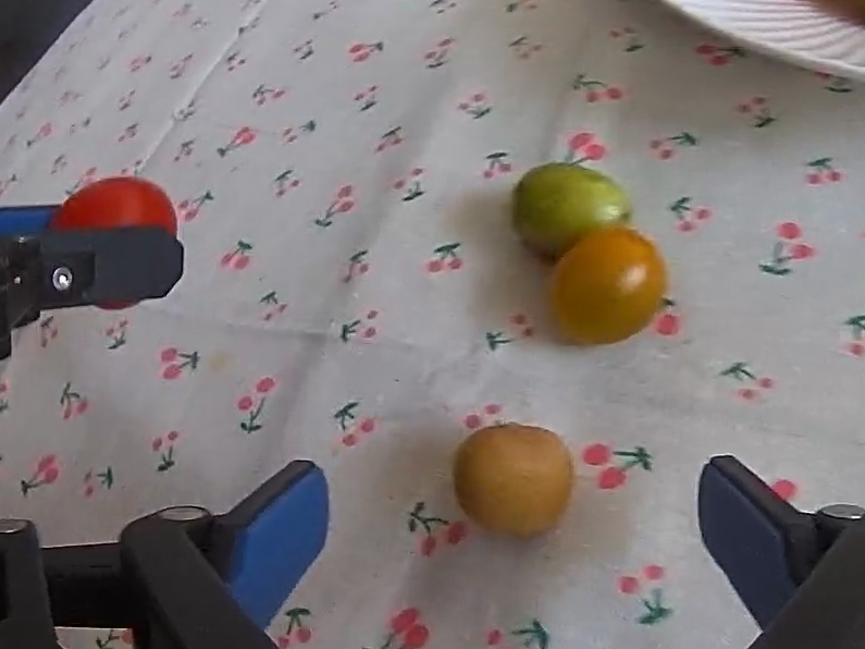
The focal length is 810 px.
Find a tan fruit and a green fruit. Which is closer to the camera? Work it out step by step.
Tan fruit: at (511, 470), depth ≈ 18.0 cm
Green fruit: at (559, 200), depth ≈ 22.9 cm
Comparison: 18.0 < 22.9
Closer: tan fruit
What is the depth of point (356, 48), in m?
0.351
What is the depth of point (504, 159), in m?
0.277
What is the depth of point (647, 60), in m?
0.290
